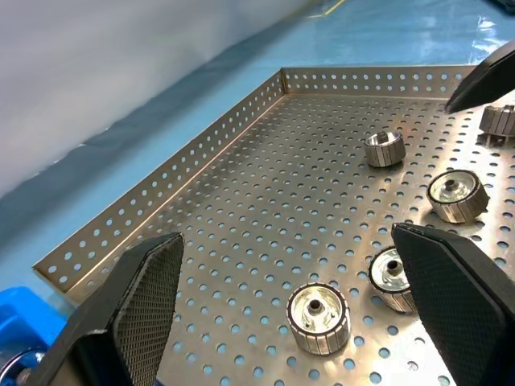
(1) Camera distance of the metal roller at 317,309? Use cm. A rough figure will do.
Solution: 18 cm
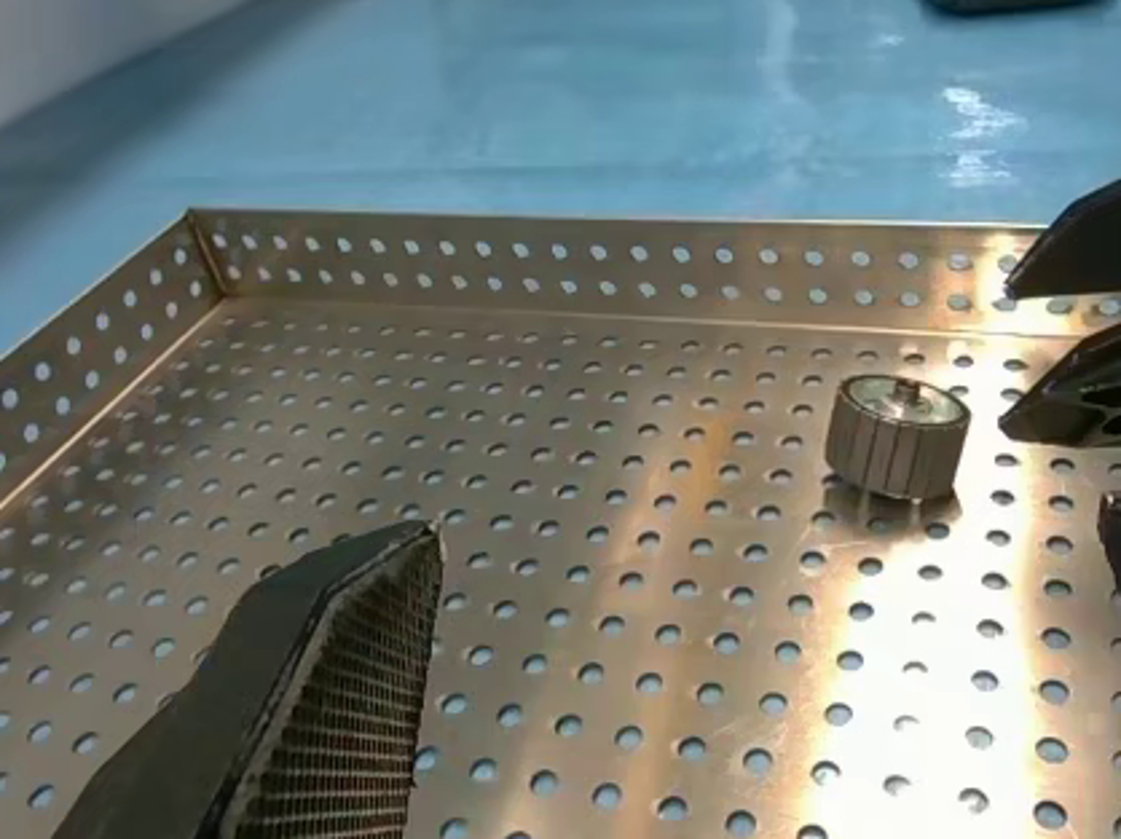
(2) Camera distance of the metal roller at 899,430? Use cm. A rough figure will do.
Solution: 25 cm
